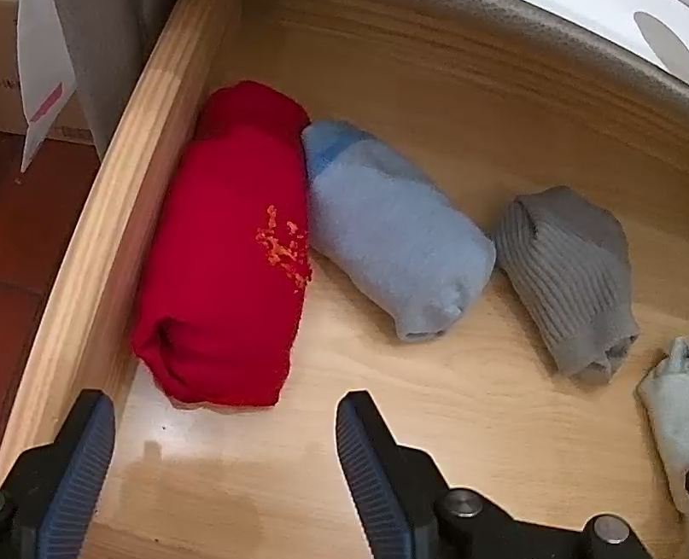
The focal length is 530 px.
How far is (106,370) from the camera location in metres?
0.162

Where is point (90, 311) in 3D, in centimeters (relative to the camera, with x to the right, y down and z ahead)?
(-7.2, 1.0, 13.8)

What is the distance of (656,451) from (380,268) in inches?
7.97

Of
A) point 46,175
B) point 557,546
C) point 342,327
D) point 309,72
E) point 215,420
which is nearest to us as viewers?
point 557,546

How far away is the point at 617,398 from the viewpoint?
0.255 m

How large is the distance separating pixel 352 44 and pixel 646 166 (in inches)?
8.64

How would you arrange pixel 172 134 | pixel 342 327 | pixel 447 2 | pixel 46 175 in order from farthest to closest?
pixel 46 175 → pixel 342 327 → pixel 172 134 → pixel 447 2

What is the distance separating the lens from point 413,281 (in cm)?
20.5

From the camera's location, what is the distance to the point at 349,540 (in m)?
0.199

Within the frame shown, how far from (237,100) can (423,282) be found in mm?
107

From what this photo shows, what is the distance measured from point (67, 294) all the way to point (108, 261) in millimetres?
16

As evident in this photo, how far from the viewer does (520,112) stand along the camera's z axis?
11.90 inches

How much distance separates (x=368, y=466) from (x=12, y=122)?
0.619 m

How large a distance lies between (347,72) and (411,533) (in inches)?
10.15

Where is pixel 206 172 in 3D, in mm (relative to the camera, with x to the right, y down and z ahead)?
(-50, -40, 186)

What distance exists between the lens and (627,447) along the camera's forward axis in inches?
9.72

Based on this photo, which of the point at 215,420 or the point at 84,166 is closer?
the point at 215,420

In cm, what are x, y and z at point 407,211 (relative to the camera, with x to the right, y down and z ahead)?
(2.6, -2.7, 20.9)

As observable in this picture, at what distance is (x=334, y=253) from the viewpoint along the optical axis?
0.716ft

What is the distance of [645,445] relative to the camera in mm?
251

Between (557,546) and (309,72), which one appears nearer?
(557,546)

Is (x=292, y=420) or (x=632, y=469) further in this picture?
(x=632, y=469)

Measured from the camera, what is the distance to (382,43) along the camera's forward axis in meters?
0.285
